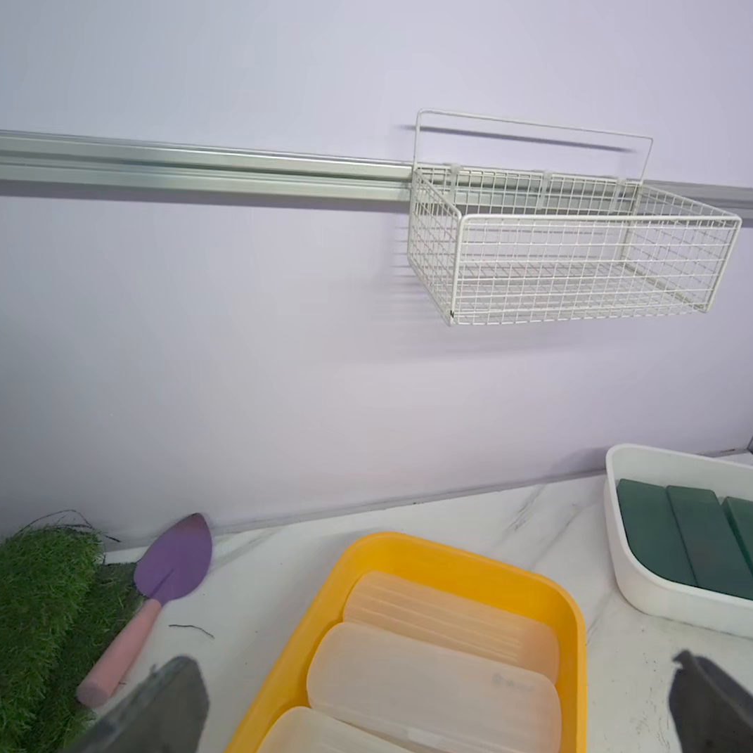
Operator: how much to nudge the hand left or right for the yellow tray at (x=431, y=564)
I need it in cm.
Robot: From here, 1.7 cm to the left.
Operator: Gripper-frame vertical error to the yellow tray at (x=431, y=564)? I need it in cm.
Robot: The gripper should go 28.3 cm down.
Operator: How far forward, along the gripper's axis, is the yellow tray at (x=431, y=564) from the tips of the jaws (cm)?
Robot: I'd say 33.3 cm.
